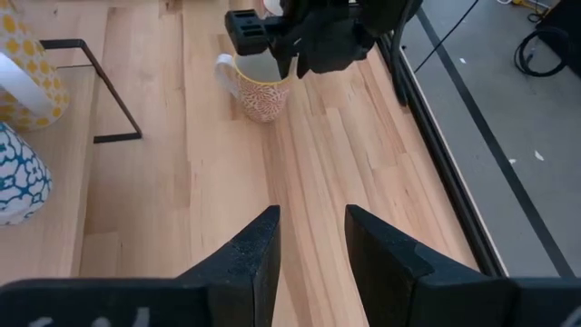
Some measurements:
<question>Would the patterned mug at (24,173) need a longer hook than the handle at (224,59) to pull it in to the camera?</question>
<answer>no</answer>
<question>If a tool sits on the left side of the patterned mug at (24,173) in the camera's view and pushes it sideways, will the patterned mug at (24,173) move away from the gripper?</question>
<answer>no</answer>
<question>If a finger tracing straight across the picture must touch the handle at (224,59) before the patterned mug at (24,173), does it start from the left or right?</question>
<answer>right</answer>
